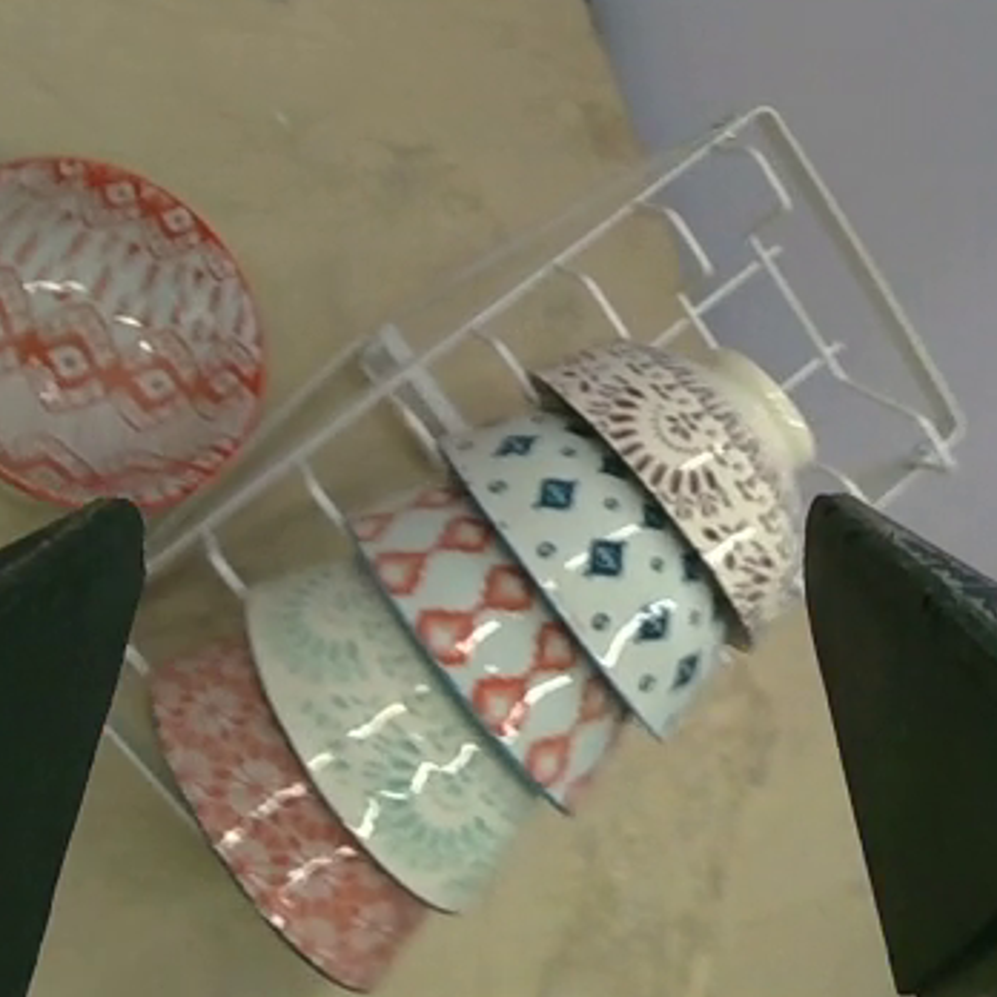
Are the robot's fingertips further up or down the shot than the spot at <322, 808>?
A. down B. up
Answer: B
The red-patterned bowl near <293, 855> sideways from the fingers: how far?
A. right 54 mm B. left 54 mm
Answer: B
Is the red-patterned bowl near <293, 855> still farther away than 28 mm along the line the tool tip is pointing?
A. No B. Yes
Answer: A
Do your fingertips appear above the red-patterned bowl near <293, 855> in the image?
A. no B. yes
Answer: B
